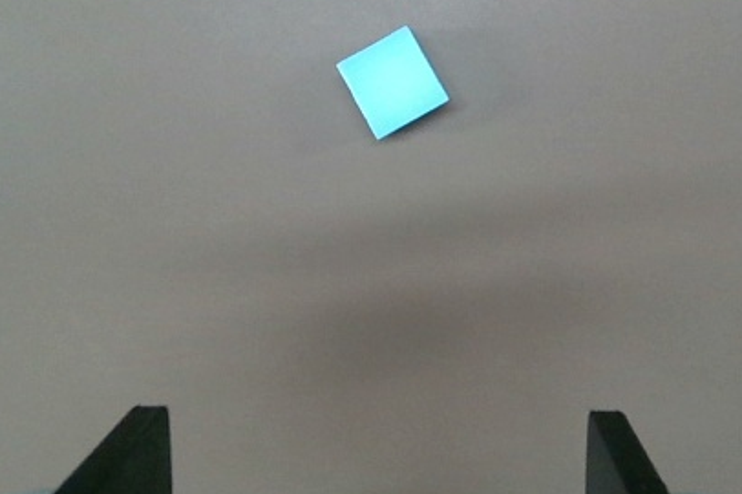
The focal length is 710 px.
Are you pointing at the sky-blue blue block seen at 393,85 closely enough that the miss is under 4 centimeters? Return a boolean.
false
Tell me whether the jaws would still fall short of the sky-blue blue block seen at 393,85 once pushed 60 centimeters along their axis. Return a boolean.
false
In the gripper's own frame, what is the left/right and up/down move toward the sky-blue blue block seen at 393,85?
left 1.4 centimeters / up 8.3 centimeters
